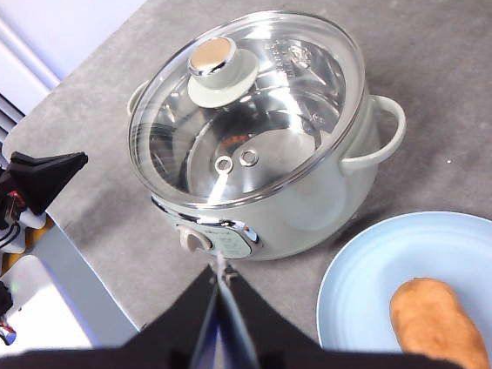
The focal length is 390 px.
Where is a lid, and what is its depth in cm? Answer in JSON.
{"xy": [237, 117], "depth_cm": 49.0}
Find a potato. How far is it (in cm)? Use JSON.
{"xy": [433, 326], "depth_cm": 29.1}
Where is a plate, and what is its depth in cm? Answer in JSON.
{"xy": [441, 245], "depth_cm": 35.8}
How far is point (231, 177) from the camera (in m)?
0.47
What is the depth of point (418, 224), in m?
0.37
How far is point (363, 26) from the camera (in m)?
0.55
